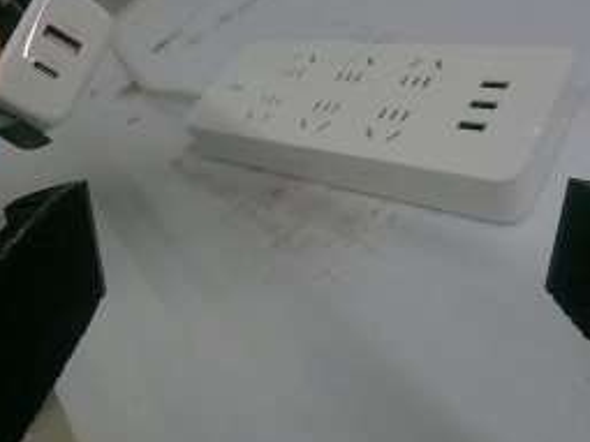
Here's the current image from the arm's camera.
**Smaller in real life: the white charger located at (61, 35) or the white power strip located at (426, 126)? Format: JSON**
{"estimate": "white charger"}

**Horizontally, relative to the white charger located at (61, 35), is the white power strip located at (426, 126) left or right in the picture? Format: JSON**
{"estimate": "right"}

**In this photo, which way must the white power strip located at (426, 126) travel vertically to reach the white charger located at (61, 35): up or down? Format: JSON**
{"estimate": "up"}

